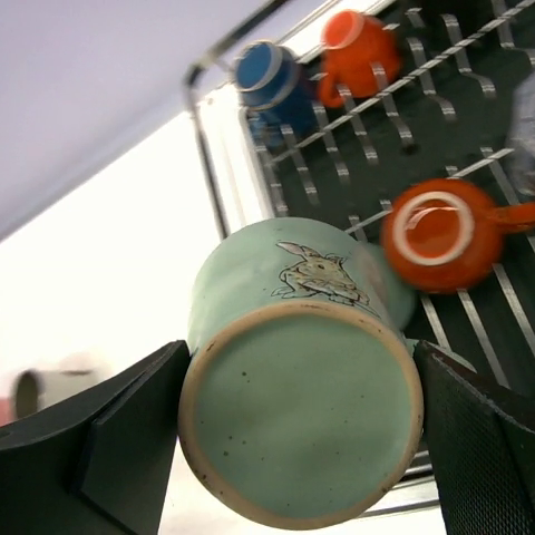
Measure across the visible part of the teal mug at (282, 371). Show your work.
Real size ≈ 5.9 cm
Edge pixels: (192, 362), (420, 387)
Apparent size = sqrt((420 - 192)^2 + (387 - 362)^2) = 229 px
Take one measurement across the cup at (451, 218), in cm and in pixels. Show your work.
Real size ≈ 7.3 cm
Edge pixels: (419, 183), (493, 263)
Apparent size = sqrt((493 - 419)^2 + (263 - 183)^2) = 109 px
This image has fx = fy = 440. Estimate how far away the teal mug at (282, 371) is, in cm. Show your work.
Distance from the camera = focal length * real size / apparent size = 440 * 5.9 / 229 = 11.3 cm
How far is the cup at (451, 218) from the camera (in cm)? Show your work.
Distance from the camera = focal length * real size / apparent size = 440 * 7.3 / 109 = 29.5 cm
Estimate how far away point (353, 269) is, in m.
0.134
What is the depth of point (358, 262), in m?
0.142
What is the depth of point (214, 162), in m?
0.565
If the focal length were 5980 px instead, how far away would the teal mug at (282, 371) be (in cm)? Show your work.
Distance from the camera = focal length * real size / apparent size = 5980 * 5.9 / 229 = 154.1 cm
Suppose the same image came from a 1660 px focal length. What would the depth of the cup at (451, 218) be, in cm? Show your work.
Distance from the camera = focal length * real size / apparent size = 1660 * 7.3 / 109 = 111.2 cm
